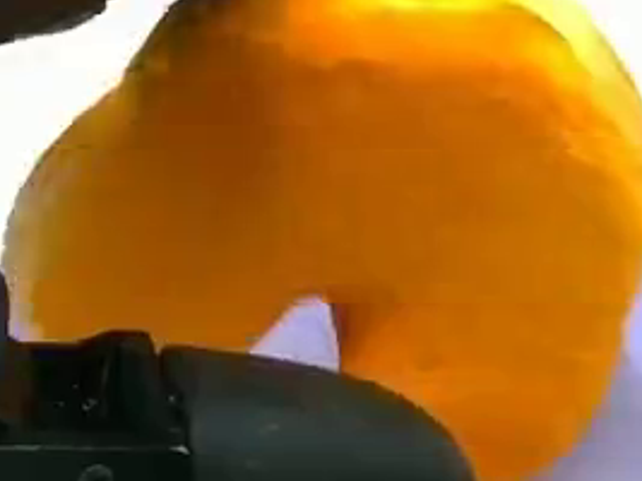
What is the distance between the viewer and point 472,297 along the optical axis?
0.161 meters

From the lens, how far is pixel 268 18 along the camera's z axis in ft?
0.457

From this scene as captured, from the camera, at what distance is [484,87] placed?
142 mm

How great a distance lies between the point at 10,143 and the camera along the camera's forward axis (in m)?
0.372

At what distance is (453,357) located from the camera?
167mm

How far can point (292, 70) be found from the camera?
140mm

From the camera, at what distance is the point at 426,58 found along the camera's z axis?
5.53 inches

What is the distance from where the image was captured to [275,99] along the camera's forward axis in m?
0.142

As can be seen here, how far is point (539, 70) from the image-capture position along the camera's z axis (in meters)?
0.142
